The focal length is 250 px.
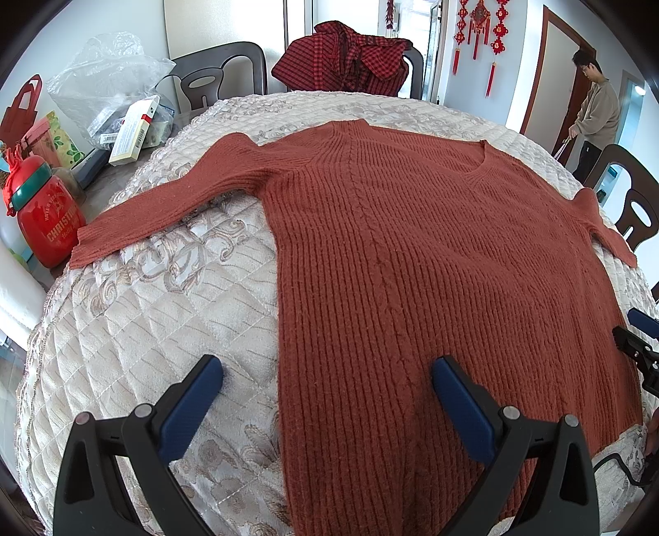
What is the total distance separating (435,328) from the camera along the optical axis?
0.116 m

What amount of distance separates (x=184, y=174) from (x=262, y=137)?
0.376ft

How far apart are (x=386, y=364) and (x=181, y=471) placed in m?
0.111

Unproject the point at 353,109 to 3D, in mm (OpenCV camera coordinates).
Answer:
(49, -310, 373)

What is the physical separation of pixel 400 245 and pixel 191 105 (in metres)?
0.821

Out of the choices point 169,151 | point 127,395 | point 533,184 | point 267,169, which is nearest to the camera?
point 127,395

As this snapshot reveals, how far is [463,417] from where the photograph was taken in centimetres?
7.4

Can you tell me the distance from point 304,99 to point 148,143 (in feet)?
1.051

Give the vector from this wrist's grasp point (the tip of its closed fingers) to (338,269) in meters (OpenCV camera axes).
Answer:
(0.007, -0.042, 0.006)

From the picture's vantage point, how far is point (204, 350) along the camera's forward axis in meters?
0.118

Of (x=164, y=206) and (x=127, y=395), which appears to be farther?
(x=164, y=206)

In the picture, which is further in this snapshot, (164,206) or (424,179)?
(424,179)

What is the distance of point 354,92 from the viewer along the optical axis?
0.473 m

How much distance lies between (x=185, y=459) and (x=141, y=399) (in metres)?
0.041

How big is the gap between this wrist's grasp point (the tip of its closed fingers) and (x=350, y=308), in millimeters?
27

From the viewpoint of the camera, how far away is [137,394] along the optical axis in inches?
3.89

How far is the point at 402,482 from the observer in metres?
0.076

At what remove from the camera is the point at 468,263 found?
5.37 inches

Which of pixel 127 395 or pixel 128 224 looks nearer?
pixel 127 395

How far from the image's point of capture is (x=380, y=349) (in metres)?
0.111

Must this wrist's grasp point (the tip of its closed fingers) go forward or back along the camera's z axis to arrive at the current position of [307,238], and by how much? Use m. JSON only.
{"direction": "forward", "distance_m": 0.021}

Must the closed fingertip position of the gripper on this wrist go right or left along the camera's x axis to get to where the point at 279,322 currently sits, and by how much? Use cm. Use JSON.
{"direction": "left", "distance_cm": 2.2}

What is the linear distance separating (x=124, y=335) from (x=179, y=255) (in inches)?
2.71

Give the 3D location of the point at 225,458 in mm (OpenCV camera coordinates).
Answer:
(-44, 77, 86)

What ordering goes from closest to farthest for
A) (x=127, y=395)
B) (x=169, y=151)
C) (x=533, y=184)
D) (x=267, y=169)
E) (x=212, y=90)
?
(x=127, y=395)
(x=267, y=169)
(x=533, y=184)
(x=169, y=151)
(x=212, y=90)

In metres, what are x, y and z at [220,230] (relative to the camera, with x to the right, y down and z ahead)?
(-0.076, -0.039, 0.172)

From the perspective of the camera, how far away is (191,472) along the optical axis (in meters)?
0.079
